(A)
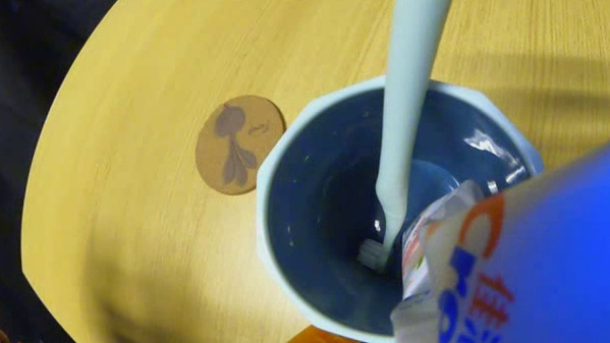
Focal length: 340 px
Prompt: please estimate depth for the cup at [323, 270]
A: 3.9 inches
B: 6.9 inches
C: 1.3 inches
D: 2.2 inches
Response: A: 3.9 inches

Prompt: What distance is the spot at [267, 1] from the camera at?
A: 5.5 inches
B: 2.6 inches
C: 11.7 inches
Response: C: 11.7 inches

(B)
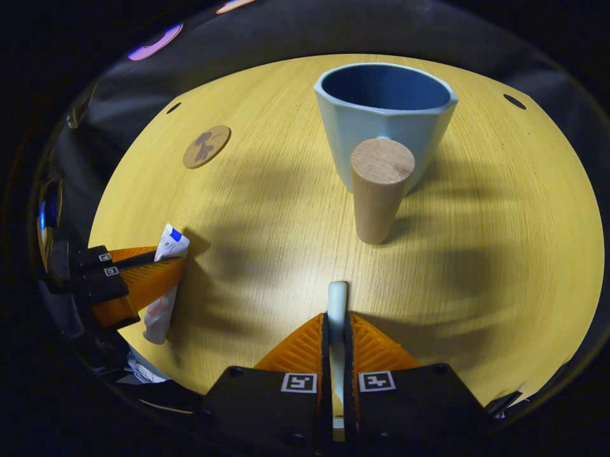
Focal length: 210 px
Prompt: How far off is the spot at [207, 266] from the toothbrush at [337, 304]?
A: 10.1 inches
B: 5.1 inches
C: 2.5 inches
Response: B: 5.1 inches

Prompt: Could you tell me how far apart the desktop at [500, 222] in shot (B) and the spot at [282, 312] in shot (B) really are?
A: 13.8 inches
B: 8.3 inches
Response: B: 8.3 inches

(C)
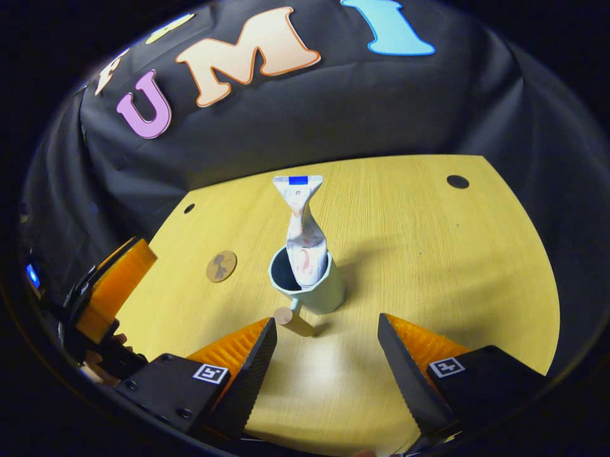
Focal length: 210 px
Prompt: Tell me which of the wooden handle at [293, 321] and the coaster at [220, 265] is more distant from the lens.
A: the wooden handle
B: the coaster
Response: B: the coaster

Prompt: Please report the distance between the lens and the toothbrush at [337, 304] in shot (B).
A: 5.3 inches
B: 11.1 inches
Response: A: 5.3 inches

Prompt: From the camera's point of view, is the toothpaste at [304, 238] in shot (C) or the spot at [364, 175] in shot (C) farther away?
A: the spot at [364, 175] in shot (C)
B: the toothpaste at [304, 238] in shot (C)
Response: A: the spot at [364, 175] in shot (C)

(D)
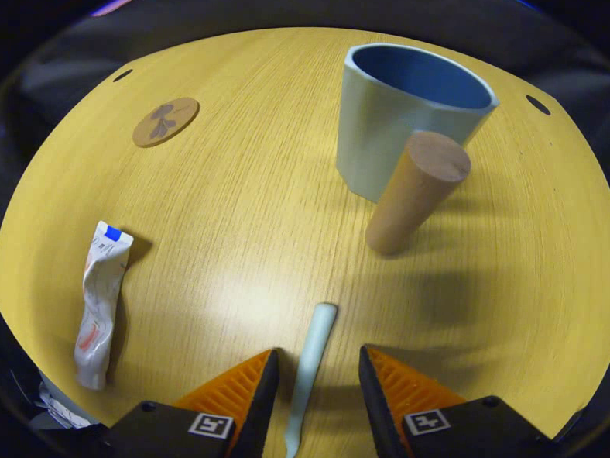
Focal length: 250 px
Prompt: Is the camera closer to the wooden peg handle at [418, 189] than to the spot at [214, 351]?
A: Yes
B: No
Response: A: Yes

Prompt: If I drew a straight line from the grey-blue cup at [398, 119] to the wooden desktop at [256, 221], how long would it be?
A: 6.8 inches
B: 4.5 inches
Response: B: 4.5 inches

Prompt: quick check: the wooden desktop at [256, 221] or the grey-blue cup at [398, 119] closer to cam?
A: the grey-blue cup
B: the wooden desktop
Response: A: the grey-blue cup

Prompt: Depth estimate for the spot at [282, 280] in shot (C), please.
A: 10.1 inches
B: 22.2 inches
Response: A: 10.1 inches

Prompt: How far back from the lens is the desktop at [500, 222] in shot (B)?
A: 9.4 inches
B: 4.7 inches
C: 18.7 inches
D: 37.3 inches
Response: B: 4.7 inches

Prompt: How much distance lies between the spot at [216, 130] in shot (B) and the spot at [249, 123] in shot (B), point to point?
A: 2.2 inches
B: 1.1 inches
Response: A: 2.2 inches

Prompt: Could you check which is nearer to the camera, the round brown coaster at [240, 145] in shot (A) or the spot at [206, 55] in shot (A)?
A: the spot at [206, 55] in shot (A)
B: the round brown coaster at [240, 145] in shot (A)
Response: B: the round brown coaster at [240, 145] in shot (A)

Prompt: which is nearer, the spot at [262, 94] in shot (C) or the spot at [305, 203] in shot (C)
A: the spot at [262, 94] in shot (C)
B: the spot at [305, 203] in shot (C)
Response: B: the spot at [305, 203] in shot (C)

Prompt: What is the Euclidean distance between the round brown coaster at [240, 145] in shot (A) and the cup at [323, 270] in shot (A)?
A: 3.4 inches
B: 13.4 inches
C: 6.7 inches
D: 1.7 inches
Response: C: 6.7 inches

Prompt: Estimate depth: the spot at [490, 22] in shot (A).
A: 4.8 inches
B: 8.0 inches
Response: B: 8.0 inches

